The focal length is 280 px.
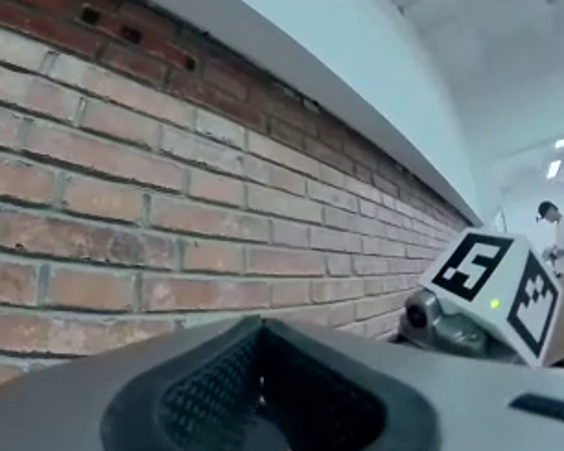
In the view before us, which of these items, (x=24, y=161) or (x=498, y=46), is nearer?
(x=24, y=161)

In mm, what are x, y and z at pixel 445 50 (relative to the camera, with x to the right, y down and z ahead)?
(1735, -1741, 2326)

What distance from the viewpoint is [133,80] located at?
1.206ft

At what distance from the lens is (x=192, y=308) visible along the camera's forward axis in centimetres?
40.7

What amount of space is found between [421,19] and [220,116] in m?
2.645

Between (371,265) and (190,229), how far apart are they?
0.605 meters

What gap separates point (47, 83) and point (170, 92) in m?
0.199

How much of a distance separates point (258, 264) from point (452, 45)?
311.0cm

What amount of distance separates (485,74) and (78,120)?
3758 millimetres

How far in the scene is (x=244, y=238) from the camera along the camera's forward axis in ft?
1.632

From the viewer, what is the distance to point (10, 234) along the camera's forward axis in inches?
9.40

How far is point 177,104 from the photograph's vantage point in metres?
0.425

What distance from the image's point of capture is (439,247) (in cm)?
151.7

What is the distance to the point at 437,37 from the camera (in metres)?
2.181

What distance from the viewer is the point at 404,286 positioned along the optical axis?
1.031 metres

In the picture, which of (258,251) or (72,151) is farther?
(258,251)

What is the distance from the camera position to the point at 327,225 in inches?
27.47

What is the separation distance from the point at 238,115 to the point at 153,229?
0.291 meters

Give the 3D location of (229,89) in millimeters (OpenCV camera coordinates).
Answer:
(-105, -277, 514)

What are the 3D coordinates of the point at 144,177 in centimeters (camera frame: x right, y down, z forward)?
(-20.0, -6.7, 37.3)

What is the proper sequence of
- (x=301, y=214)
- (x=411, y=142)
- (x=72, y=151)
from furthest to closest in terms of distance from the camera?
(x=411, y=142), (x=301, y=214), (x=72, y=151)

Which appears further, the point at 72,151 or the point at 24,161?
the point at 72,151

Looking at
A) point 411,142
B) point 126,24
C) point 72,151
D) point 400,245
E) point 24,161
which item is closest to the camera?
point 24,161
